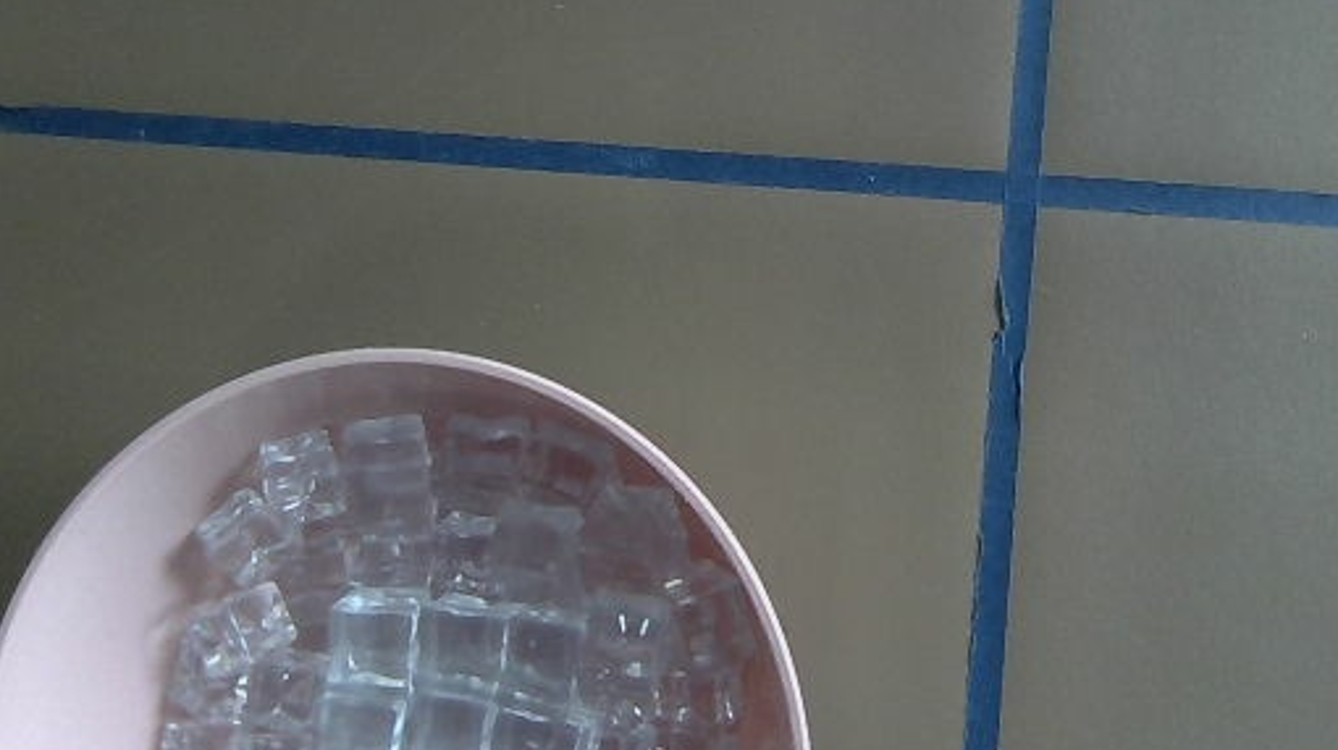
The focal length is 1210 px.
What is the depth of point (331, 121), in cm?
40.1
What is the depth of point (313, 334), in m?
0.395
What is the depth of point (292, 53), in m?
0.404
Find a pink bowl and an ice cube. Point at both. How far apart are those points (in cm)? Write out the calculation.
Pink bowl: at (69, 701), depth: about 31.3 cm
Ice cube: at (245, 538), depth: about 33.6 cm
Difference in the image plane: about 5.2 cm
Depth difference = 33.6 - 31.3 = 2.3 cm
Distance = sqrt(difference in the image plane^2 + depth difference^2) = sqrt(5.2^2 + 2.3^2) = 5.7 cm
